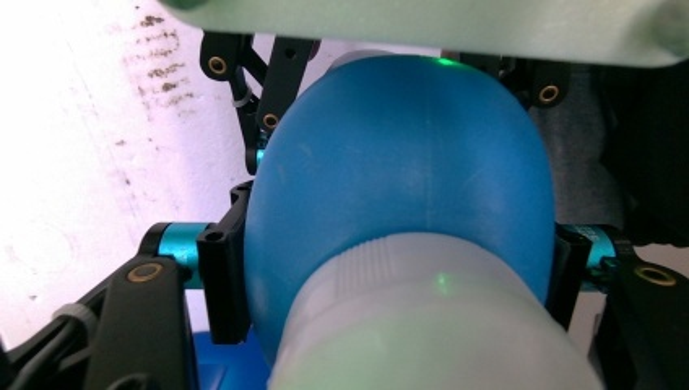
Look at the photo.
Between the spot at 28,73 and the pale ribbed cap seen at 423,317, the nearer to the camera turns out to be the pale ribbed cap seen at 423,317.
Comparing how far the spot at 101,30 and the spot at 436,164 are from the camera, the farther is the spot at 101,30.
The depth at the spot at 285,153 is 3.2 in.
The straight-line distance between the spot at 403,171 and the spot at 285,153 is 1.1 in.
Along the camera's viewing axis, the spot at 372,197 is 3.0 in out.
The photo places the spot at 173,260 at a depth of 3.4 in.
